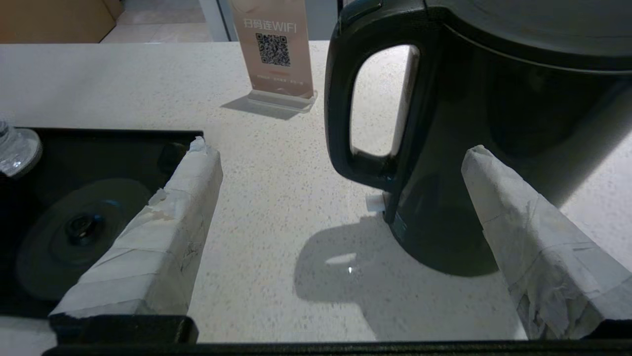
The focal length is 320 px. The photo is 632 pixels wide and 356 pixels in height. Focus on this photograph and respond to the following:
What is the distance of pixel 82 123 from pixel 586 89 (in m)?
0.577

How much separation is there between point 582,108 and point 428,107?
74 mm

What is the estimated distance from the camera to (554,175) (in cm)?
18.2

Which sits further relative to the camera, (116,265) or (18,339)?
(18,339)

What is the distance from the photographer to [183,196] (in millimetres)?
92

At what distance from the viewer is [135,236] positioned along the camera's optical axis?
0.080 metres

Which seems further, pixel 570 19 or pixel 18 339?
pixel 18 339

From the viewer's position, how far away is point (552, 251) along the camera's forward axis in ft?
0.250

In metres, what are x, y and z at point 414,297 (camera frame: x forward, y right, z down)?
(0.283, 0.087, 0.103)

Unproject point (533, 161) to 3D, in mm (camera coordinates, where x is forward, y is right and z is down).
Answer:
(175, 120, -11)

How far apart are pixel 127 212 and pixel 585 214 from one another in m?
0.470

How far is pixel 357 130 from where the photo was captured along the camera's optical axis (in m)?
0.417

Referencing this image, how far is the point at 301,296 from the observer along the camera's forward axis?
29.1 cm

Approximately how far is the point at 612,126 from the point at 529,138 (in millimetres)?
37

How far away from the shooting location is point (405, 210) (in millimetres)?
270

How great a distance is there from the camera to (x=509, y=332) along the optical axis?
0.852 feet

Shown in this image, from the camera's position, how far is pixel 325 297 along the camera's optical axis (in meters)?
0.289

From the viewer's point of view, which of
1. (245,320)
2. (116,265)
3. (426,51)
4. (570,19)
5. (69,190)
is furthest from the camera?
(69,190)

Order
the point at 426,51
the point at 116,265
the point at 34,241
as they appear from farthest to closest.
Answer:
the point at 34,241 → the point at 426,51 → the point at 116,265

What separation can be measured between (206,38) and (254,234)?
236.8 cm

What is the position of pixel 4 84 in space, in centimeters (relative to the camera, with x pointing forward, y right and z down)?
(54.8, -54.6, -17.1)

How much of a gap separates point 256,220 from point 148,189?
0.138 m

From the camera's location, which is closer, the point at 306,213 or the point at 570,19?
the point at 570,19
